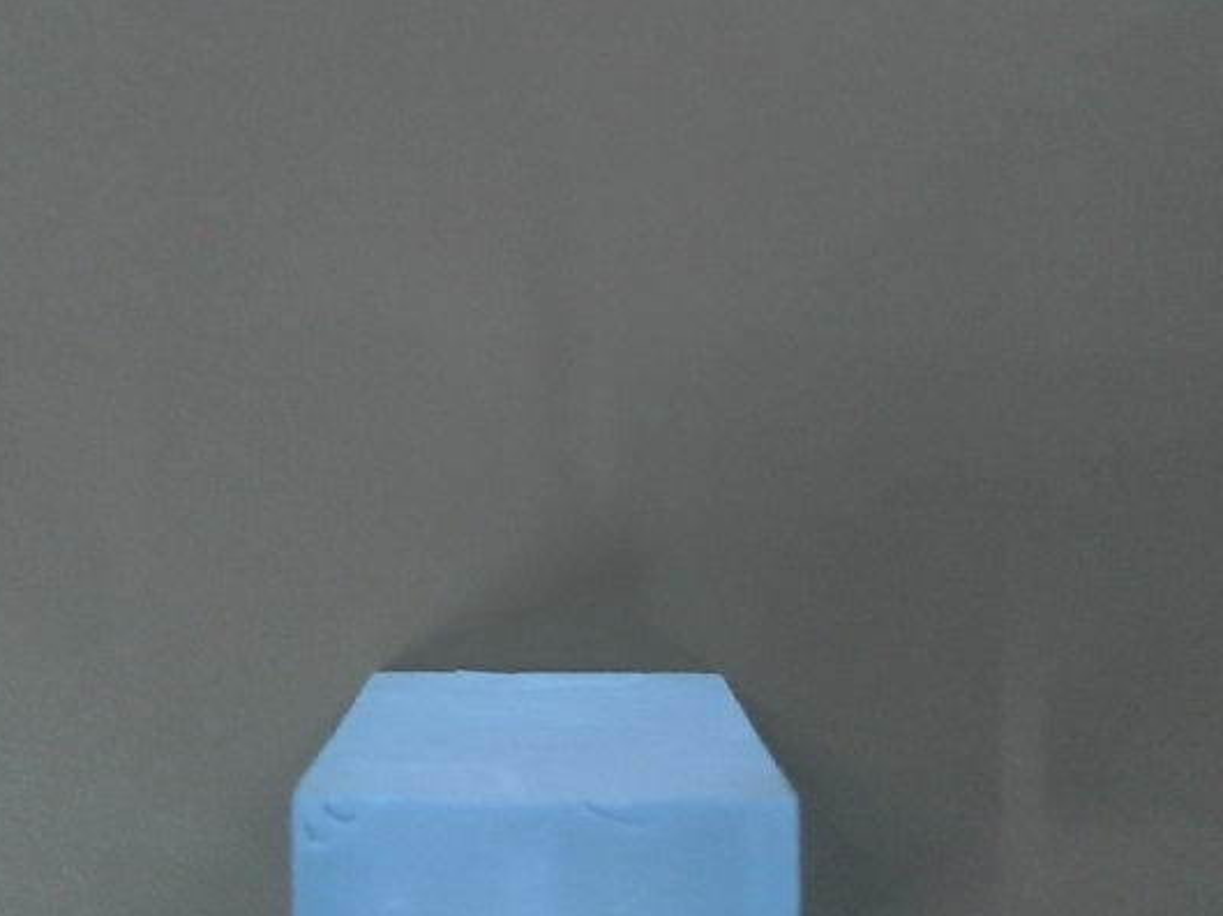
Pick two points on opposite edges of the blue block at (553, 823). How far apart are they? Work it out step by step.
True span ≈ 5.9 cm
Endpoints: (291, 823), (797, 823)
Apparent span = 797 − 291 = 506 px
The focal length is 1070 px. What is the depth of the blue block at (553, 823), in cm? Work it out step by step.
Depth = focal length × true span / apparent span = 1070 × 5.9 / 506 = 12.5 cm
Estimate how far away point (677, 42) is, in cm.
18.7
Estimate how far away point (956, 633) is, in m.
0.186
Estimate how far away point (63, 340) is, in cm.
19.5
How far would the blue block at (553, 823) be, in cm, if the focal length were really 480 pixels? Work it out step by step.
Depth = focal length × true span / apparent span = 480 × 5.9 / 506 = 5.6 cm
